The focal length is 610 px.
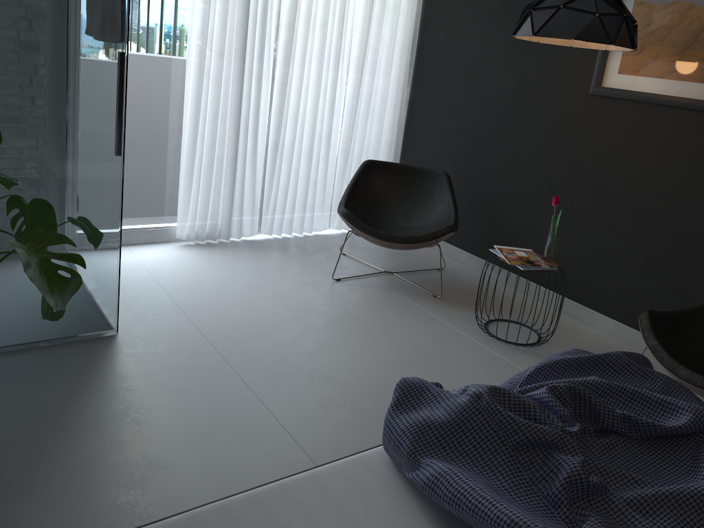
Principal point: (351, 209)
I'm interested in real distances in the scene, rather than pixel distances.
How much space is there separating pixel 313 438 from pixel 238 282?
151 cm

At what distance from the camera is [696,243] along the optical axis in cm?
311

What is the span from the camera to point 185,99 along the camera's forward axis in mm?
3834

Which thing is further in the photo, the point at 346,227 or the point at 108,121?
the point at 346,227

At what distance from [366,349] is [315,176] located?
1871 mm

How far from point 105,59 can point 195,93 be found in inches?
55.7

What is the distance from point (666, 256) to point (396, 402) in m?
2.36

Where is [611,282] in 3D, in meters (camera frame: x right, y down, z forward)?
(1.50, 0.42, 3.51)

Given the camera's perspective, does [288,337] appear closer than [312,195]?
Yes

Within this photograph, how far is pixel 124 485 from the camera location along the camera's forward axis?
1.89 meters

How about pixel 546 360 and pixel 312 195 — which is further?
pixel 312 195

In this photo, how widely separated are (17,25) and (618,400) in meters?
2.37

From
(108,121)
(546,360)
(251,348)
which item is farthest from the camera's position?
(251,348)

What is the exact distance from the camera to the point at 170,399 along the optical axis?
2366mm

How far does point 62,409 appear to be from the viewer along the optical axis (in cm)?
222

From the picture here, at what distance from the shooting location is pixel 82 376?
2.44 metres

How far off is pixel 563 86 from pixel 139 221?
9.32 feet

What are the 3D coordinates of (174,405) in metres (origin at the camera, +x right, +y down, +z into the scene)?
(-0.68, 0.75, 2.33)

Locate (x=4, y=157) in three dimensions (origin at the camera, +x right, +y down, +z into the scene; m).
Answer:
(-1.34, -0.20, 2.35)

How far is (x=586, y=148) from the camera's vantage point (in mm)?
3603

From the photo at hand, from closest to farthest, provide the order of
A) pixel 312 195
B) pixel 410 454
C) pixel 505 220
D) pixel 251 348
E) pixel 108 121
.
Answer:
pixel 410 454 < pixel 108 121 < pixel 251 348 < pixel 505 220 < pixel 312 195

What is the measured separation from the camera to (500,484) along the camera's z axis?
4.23 feet

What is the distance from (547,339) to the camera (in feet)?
11.0
